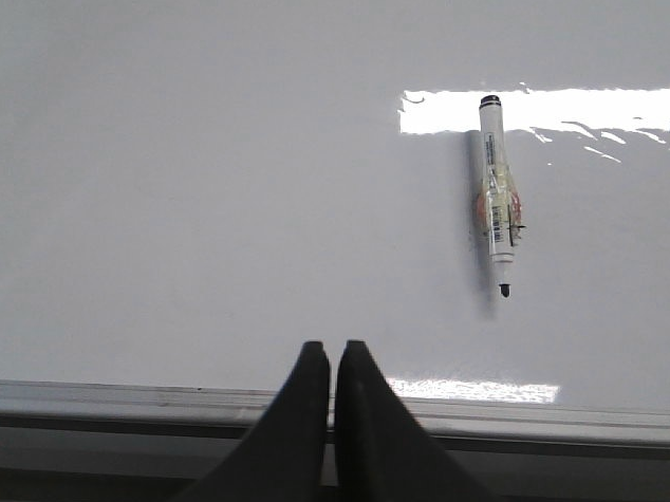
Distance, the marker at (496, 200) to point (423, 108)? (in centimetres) ~9.2 cm
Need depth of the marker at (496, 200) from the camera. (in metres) About 0.341 m from the camera.
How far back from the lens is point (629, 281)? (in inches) Estimated at 13.5 in.
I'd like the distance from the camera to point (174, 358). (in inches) 13.0 in, roughly.
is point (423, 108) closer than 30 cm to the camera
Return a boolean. false
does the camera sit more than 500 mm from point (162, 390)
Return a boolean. false
